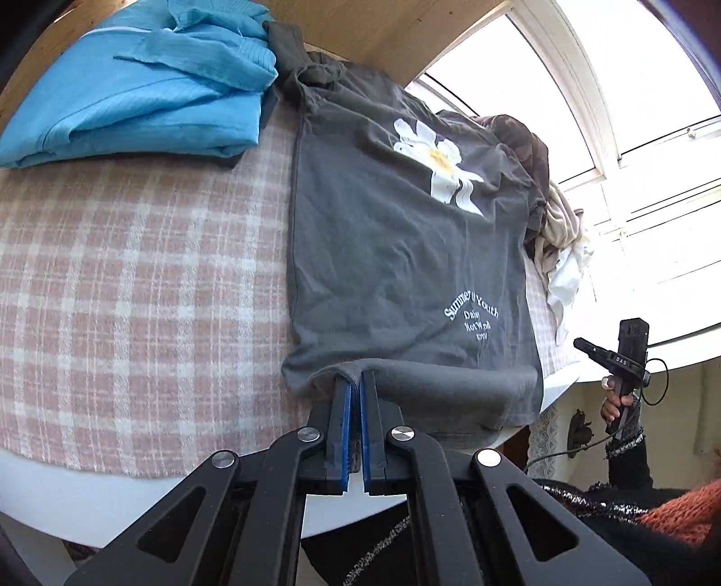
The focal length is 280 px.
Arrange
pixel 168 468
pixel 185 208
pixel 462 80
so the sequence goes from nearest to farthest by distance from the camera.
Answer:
pixel 168 468, pixel 185 208, pixel 462 80

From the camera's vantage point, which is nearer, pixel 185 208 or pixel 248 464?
pixel 248 464

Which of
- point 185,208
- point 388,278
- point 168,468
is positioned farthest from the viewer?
point 388,278

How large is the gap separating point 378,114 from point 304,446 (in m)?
0.382

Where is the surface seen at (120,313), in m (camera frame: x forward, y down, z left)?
(0.129, 0.007, 0.152)

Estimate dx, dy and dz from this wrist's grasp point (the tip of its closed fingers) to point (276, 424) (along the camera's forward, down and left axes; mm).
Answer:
(42, 49, 56)

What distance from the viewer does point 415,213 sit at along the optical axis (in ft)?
0.989

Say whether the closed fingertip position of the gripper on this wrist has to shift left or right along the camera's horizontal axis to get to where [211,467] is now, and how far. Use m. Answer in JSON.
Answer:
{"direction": "left", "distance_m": 0.039}

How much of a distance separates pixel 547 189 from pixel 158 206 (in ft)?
2.277

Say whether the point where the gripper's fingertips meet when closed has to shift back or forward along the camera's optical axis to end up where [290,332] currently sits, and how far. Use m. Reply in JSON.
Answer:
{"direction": "forward", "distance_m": 0.065}

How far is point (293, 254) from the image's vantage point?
0.678 feet

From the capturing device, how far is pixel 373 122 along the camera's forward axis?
0.942 feet

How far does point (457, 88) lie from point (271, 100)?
0.618 metres

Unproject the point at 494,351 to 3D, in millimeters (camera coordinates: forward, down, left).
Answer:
(338, 66, -184)

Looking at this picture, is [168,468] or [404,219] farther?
[404,219]

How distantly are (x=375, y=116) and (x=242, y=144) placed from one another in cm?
22.3

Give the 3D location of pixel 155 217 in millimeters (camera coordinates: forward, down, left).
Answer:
(153, -60, 144)

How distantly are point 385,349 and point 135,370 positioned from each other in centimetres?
19.2

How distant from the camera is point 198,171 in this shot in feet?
0.582

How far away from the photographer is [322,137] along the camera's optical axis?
0.252 m

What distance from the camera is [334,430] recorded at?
81 mm

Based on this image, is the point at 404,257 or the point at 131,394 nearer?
the point at 131,394

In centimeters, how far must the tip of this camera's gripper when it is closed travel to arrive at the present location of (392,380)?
3.2

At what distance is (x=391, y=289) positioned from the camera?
252 mm

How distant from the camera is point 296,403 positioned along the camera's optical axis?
185 millimetres

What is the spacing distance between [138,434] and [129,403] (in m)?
0.020

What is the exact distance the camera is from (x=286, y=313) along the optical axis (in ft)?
0.646
